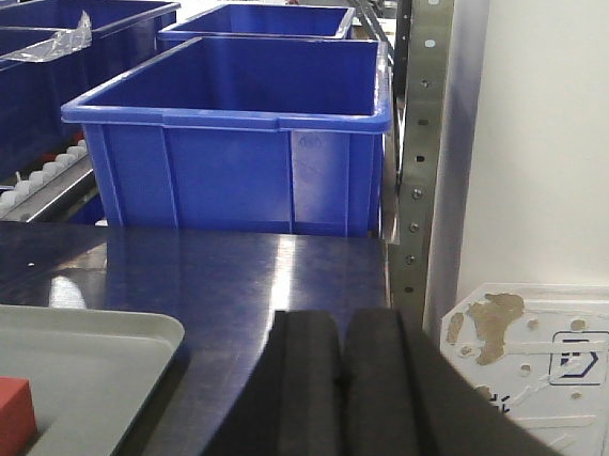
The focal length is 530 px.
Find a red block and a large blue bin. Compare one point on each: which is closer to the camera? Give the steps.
Red block: pixel (17, 418), depth ≈ 27.8 cm
Large blue bin: pixel (238, 134), depth ≈ 55.2 cm
Comparison: 27.8 < 55.2
Answer: red block
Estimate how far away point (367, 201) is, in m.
0.58
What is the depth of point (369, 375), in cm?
9.0
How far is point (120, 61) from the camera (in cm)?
106.3
